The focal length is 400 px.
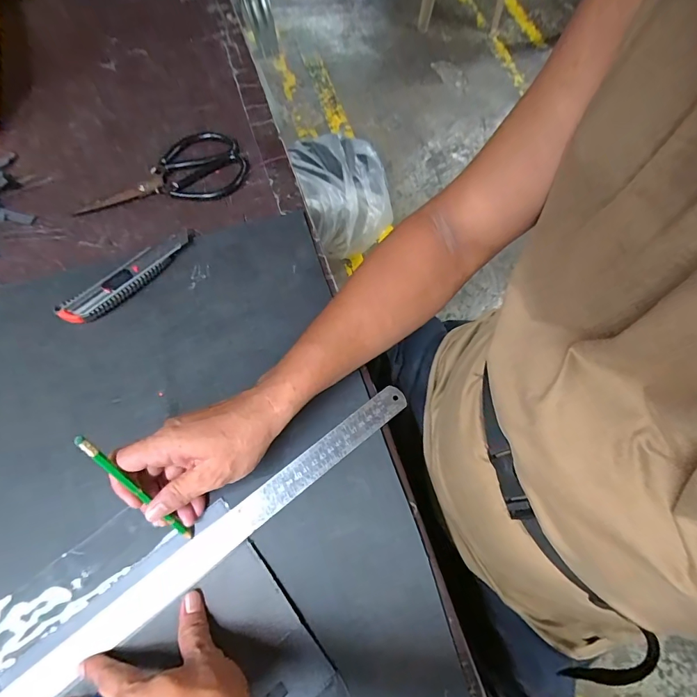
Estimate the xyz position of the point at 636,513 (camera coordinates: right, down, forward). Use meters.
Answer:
(0.180, 0.103, 0.249)

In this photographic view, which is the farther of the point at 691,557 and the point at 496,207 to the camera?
the point at 496,207

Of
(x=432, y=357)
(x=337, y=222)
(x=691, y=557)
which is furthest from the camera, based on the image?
(x=337, y=222)

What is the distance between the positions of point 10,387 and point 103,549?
20.4 cm

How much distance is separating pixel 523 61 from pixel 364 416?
215.3 centimetres

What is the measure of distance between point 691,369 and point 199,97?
0.644 metres

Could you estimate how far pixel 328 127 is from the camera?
5.621 ft

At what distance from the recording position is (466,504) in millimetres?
373

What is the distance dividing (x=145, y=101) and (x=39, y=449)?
1.576 feet

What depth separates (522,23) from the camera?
1.981 m

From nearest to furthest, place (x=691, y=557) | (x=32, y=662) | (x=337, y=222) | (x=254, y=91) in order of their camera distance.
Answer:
(x=691, y=557) < (x=32, y=662) < (x=254, y=91) < (x=337, y=222)

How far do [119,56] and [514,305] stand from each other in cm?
68.5

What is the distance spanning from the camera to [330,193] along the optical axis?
1.246 metres

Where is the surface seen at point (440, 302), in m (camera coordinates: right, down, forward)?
(0.096, -0.048, 0.416)

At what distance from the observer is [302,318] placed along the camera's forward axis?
0.449 meters

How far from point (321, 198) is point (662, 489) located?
115.1 centimetres

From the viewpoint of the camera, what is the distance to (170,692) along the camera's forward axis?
264mm

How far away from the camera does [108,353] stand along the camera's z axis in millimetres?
434

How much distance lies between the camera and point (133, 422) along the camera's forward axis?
0.406 m

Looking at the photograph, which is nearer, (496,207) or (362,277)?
(496,207)

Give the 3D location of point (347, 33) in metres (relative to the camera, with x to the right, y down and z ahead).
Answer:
(-0.005, -1.529, 1.935)

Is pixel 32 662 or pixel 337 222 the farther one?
pixel 337 222

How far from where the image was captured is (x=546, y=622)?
39.3 centimetres
